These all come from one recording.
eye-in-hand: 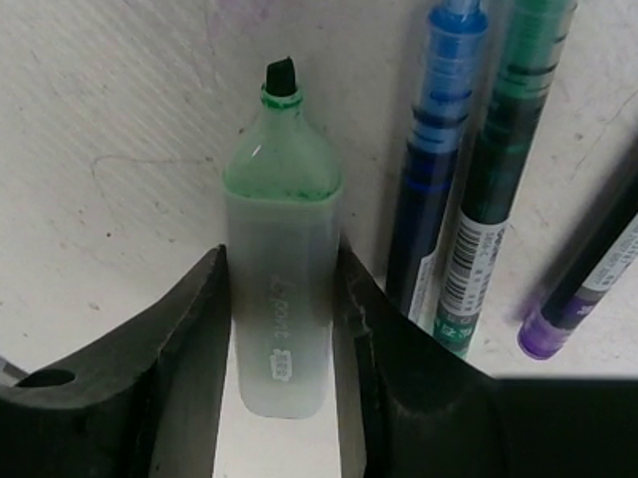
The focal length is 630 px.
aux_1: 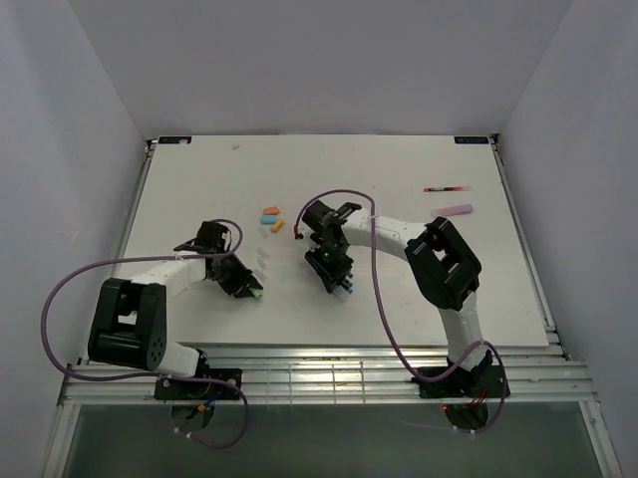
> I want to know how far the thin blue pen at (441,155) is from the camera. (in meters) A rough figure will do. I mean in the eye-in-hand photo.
0.11 m.
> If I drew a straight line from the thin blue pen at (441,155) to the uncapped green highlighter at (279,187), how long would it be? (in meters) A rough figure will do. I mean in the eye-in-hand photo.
0.03 m.
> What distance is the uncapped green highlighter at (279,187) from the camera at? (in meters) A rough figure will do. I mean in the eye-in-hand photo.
0.12 m.
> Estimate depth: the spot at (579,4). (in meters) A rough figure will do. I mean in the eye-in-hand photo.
0.09 m.
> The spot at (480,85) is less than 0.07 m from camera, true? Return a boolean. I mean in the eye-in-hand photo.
False
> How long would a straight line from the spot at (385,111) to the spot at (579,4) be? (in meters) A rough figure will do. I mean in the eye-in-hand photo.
0.04 m.
